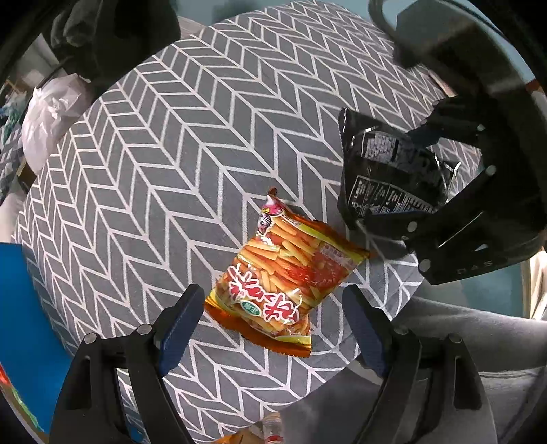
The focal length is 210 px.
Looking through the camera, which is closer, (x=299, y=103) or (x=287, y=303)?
(x=287, y=303)

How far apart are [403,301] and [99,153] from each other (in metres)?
0.299

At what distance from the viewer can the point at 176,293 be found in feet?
0.439

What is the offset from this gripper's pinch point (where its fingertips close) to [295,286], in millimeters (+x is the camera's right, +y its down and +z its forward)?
(14, -3, -14)

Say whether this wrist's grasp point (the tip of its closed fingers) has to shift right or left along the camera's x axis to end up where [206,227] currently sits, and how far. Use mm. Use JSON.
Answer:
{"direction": "left", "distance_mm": 45}

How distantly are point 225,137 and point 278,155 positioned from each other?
0.140 ft

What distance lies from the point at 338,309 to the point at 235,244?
8.8 centimetres

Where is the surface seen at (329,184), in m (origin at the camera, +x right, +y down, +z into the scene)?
(0.042, -0.034, 0.148)

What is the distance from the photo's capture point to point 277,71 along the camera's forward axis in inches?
6.02

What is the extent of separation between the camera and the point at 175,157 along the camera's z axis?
0.141 m

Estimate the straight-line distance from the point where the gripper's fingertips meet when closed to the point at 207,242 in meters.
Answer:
0.052

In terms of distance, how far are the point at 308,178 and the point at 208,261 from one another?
0.301 ft

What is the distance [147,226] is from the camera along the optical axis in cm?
13.5

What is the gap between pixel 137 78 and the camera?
143 millimetres

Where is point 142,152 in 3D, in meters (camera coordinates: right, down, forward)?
(-0.105, -0.063, 0.139)

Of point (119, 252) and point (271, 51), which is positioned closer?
point (119, 252)

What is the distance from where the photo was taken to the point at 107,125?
0.450 ft

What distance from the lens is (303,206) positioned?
0.476 feet

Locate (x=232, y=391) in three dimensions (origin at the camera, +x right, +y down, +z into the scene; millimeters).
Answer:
(-32, 130, 130)

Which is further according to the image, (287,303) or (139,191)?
(139,191)

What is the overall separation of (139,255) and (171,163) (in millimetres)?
74

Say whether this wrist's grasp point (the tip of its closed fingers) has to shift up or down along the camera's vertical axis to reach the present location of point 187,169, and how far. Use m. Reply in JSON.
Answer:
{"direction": "up", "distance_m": 0.079}

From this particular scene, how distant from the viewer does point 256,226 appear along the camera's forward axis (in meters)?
0.142

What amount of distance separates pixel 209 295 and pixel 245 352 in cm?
5.4

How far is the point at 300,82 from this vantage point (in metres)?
0.154
